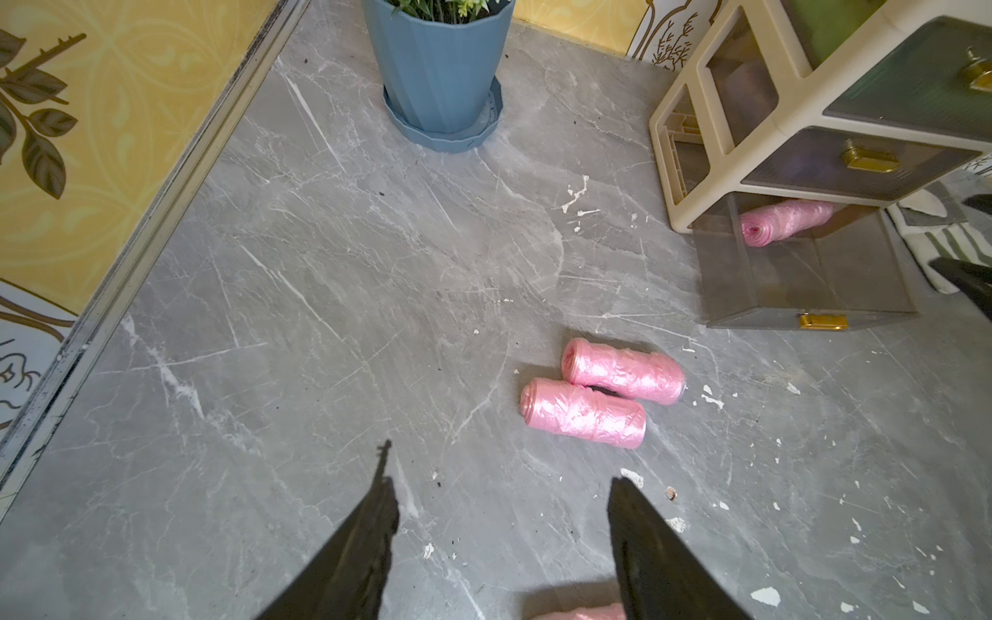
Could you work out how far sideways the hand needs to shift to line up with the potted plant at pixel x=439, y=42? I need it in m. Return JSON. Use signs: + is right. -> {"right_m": -0.047}
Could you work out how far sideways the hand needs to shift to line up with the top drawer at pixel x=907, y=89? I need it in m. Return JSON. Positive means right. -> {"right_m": 0.277}
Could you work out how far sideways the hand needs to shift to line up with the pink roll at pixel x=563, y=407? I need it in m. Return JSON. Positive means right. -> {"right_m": 0.051}
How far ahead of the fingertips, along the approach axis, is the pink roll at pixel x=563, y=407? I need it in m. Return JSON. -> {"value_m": 0.148}
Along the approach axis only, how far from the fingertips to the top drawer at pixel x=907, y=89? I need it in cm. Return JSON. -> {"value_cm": 20.7}
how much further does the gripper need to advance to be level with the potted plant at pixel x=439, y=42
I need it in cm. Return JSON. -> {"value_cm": 26.8}
